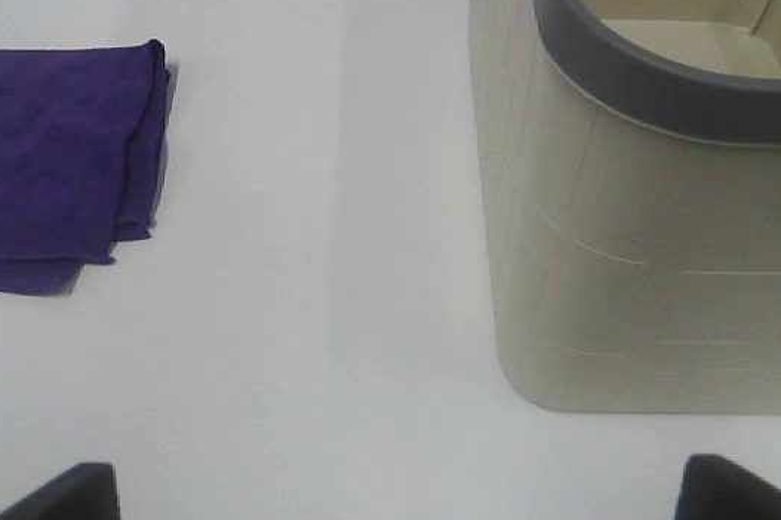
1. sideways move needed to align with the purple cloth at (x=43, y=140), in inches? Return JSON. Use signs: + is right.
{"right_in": -7.8}
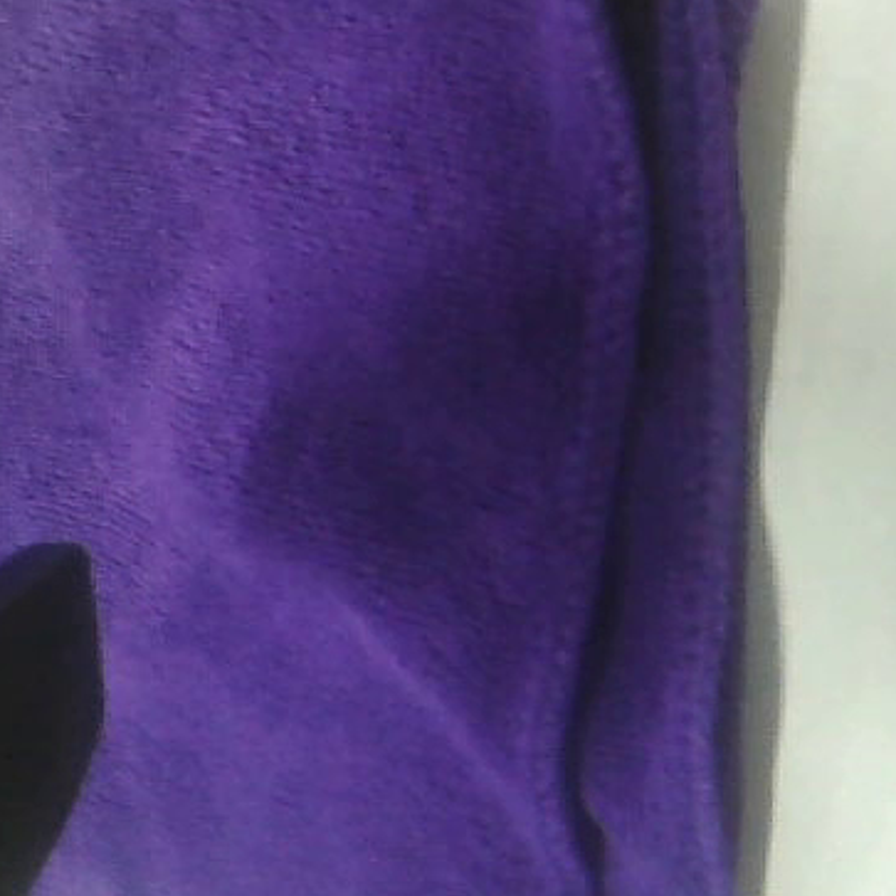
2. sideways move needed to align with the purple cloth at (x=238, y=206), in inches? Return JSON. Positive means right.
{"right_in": -1.1}
